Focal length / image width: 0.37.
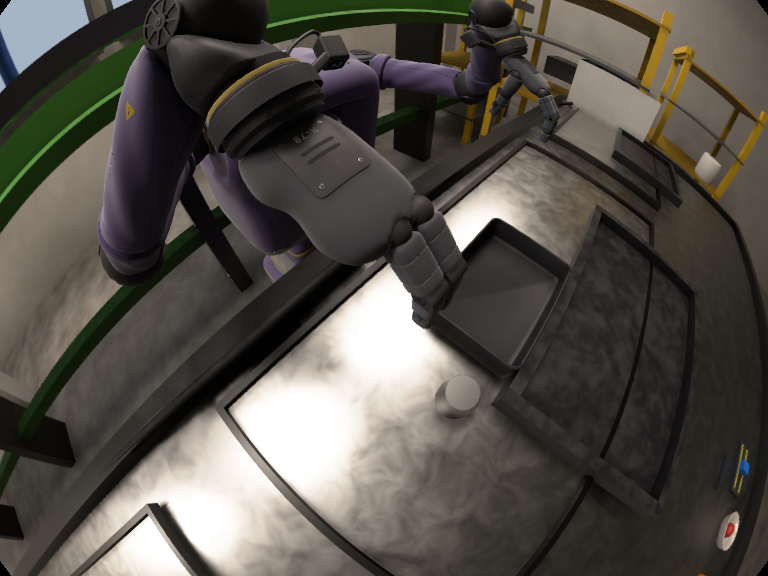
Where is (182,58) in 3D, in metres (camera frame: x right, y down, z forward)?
(-0.088, -0.100, 0.072)

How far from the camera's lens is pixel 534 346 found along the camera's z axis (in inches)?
17.64

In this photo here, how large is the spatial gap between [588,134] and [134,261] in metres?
1.82

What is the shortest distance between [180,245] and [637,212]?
2.00 m

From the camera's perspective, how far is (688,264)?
65.6 centimetres

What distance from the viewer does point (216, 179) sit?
555mm

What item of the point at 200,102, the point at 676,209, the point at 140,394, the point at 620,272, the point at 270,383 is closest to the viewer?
the point at 200,102

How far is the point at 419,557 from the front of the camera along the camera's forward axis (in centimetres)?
30.4

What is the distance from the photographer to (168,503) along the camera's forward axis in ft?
1.07

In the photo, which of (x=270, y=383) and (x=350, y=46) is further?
(x=350, y=46)

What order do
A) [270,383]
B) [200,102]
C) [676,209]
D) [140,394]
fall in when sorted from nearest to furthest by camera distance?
[200,102]
[270,383]
[676,209]
[140,394]

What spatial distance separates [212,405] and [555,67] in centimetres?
273.2

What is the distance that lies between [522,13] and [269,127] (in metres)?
3.36

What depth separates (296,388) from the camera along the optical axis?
463mm

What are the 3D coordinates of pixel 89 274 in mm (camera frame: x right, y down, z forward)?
(-2862, -131, 1689)

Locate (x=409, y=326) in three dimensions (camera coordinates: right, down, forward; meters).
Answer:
(0.048, 0.072, 0.530)

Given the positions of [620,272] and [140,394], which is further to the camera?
[140,394]

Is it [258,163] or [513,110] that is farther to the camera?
[513,110]

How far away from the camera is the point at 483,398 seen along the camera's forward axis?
1.484 ft

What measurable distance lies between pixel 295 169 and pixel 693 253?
1.50 metres

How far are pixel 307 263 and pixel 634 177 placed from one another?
1.48 m

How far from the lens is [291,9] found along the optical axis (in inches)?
38.64

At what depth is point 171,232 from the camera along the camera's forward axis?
1903 millimetres
